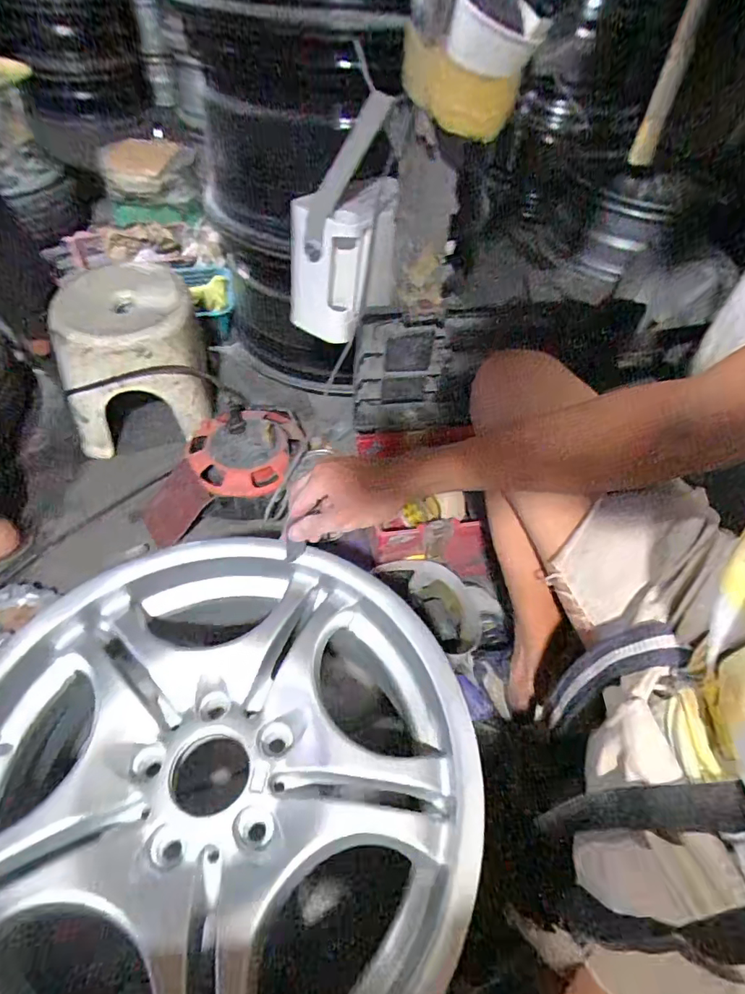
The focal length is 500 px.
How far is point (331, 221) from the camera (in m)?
0.592
